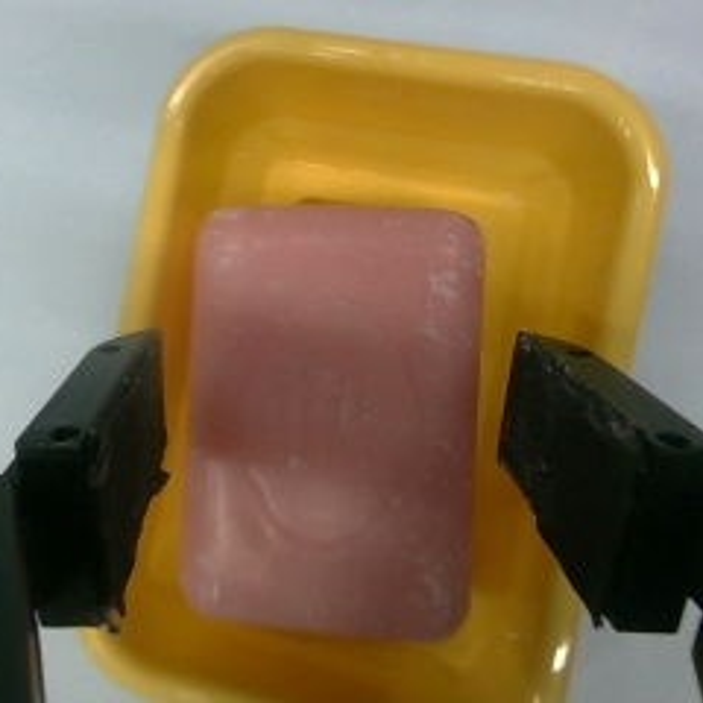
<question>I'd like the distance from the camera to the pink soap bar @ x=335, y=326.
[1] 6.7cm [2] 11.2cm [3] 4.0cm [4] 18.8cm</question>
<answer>2</answer>
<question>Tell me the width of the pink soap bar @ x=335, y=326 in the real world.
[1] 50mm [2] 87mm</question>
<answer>1</answer>
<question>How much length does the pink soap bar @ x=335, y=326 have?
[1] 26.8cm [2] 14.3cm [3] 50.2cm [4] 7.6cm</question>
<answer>4</answer>
